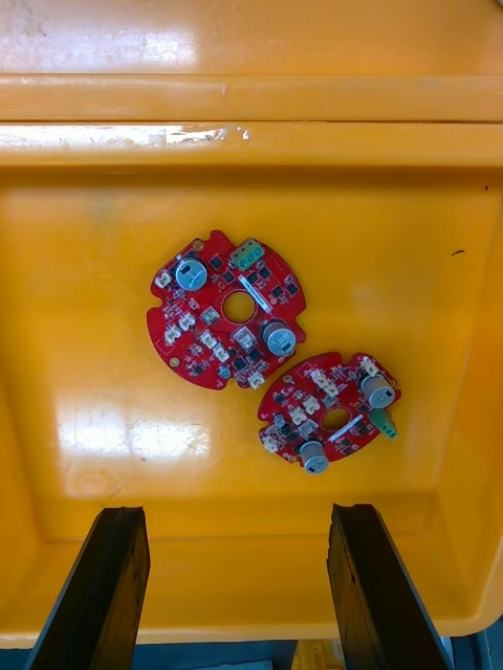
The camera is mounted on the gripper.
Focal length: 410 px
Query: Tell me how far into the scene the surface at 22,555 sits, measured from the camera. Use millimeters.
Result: 299 mm.
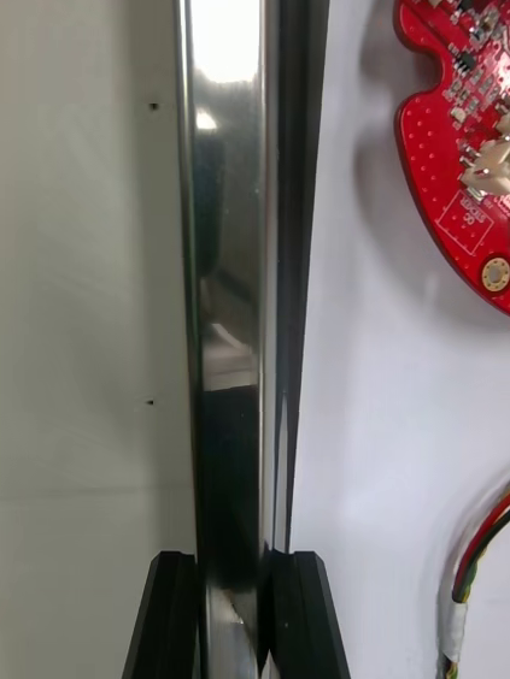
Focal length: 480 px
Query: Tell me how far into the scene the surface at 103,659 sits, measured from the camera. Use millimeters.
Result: 140 mm.
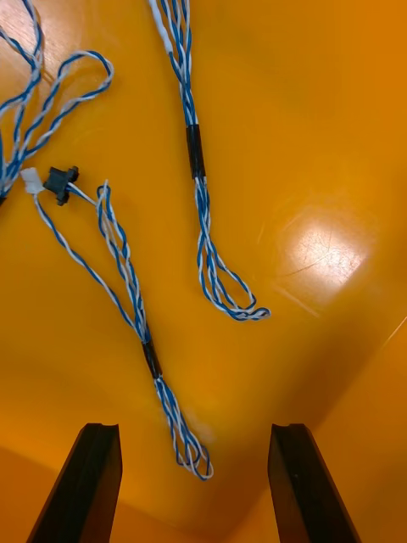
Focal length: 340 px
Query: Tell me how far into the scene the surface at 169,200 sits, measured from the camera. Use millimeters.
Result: 136 mm.
